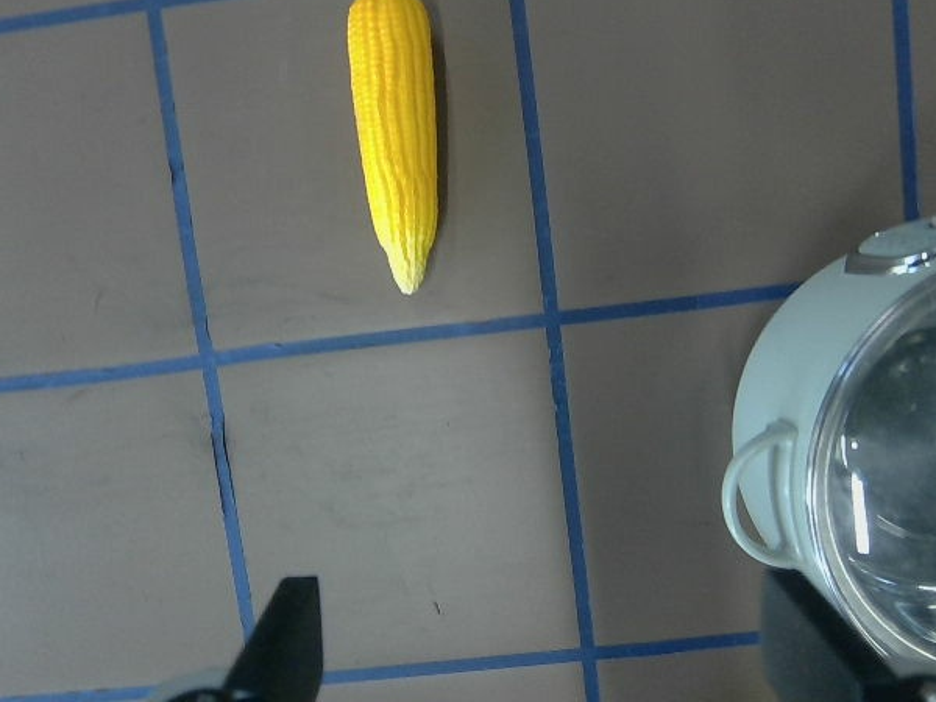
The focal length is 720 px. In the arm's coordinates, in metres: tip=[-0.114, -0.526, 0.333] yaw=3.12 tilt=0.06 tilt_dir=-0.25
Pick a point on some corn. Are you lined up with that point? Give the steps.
Corn: pixel (389, 39)
Spot straight below the gripper: (523, 368)
Error right in the picture ≈ -0.078 m
Error up in the picture ≈ 0.204 m
Picture right, in the arm's axes = (cos(yaw), sin(yaw)) = (cos(3.12), sin(3.12)) = (-1.000, 0.022)
Picture up, in the arm's axes = (-sin(yaw), cos(yaw)) = (-0.022, -1.000)
Move = error right × picture right + error up × picture up = -0.078 × (-1.000, 0.022) + 0.204 × (-0.022, -1.000) = (0.074, -0.206) m
New position = tip + move = (-0.114, -0.526) + (0.074, -0.206) = (-0.040, -0.732) m
Length of the move = √(0.074² + (-0.206)²) = 0.219 m
Lined up (within 0.02 m)? 0.219 ≥ 0.02, so no
